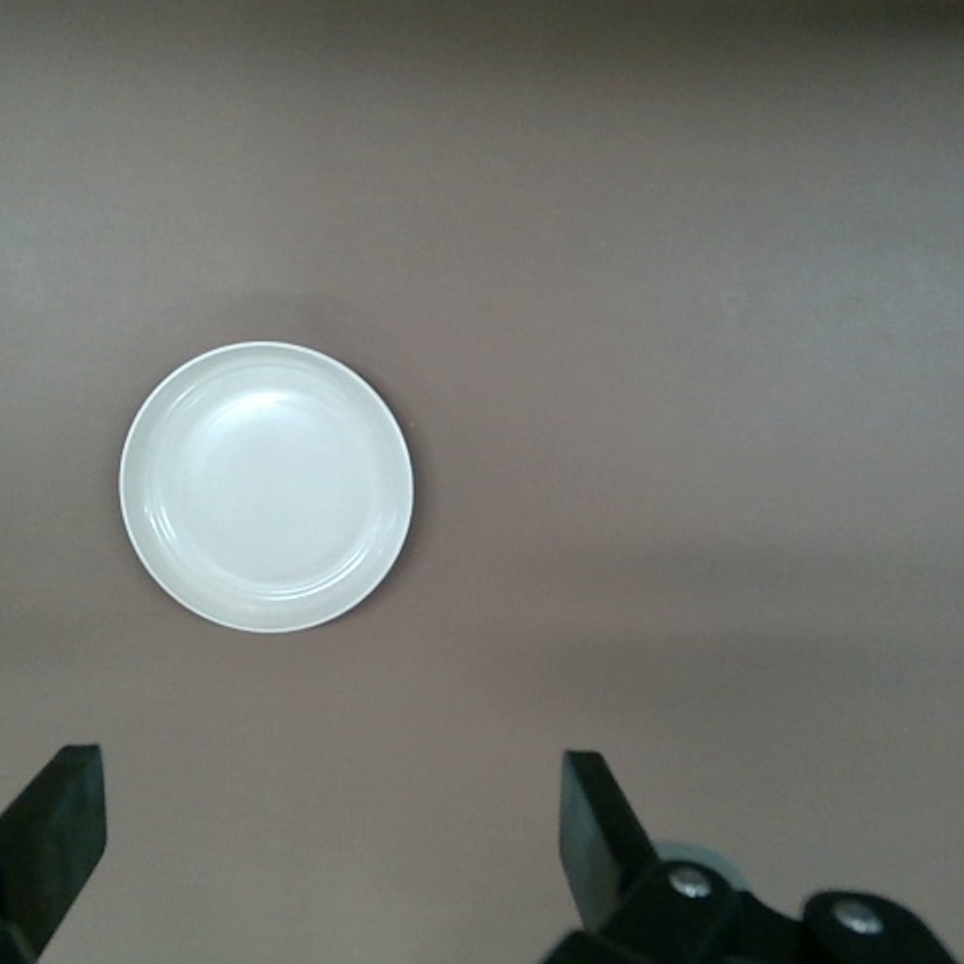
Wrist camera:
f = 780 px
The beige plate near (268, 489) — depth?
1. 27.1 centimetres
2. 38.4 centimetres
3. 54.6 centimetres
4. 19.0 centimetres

3

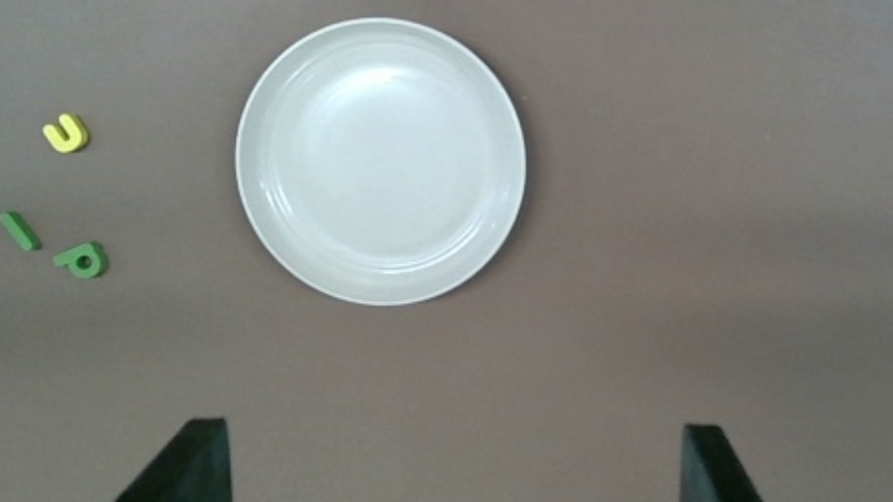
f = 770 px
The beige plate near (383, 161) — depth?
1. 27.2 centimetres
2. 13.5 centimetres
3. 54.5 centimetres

3

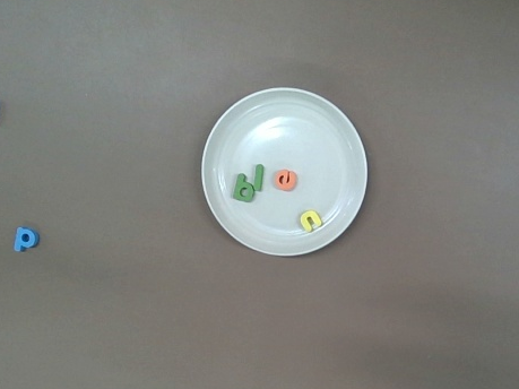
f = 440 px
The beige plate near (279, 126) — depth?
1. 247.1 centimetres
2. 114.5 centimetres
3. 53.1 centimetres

3

